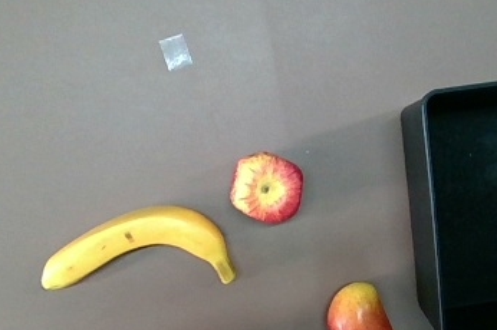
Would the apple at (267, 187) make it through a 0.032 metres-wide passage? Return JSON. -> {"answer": false}
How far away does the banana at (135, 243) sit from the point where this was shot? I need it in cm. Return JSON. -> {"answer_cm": 53.2}
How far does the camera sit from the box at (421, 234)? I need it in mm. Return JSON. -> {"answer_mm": 546}
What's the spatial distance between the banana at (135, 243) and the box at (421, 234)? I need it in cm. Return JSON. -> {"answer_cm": 27.7}
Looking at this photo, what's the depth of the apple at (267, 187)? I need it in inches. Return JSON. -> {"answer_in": 19.9}
